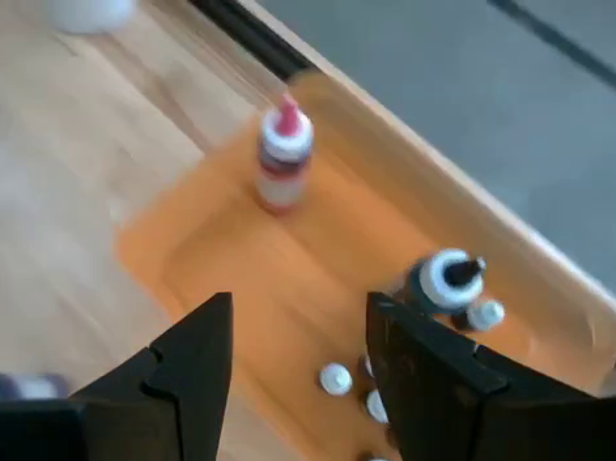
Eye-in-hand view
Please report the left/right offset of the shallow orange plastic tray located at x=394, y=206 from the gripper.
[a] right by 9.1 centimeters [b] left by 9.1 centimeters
a
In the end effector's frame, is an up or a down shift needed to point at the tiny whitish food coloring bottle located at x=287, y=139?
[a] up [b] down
a
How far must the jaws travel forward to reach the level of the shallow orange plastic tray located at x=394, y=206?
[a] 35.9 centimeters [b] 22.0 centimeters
b
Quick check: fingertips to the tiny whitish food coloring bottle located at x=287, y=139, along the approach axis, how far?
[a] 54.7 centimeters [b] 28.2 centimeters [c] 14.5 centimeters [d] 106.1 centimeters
c
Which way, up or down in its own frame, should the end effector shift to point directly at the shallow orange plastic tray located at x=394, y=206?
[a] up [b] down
b
